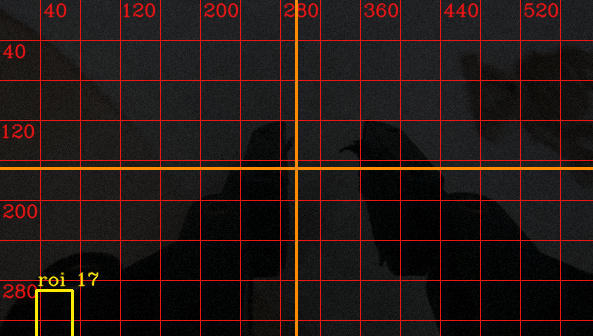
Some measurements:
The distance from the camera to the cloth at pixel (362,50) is 15.4 centimetres.
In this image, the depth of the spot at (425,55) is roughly 15.6 centimetres.
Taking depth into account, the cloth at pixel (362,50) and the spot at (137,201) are 11.0 centimetres apart.
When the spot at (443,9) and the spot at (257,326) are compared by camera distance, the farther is the spot at (443,9).
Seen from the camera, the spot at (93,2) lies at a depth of 15.0 centimetres.
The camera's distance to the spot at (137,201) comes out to 12.7 centimetres.
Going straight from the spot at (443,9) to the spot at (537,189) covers 9.2 centimetres.
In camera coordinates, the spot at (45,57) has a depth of 14.0 centimetres.
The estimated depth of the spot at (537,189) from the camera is 14.2 centimetres.
